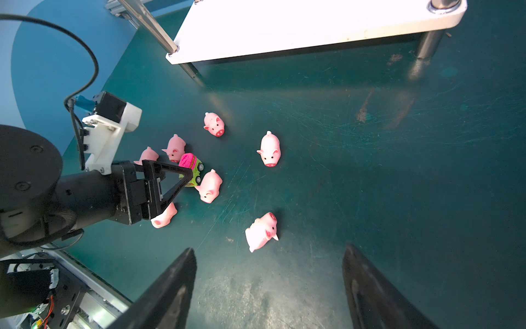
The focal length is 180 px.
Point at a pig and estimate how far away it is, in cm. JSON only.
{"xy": [260, 232], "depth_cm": 23.2}
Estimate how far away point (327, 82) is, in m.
0.313
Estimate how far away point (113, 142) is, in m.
0.217
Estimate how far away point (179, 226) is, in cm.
31.2
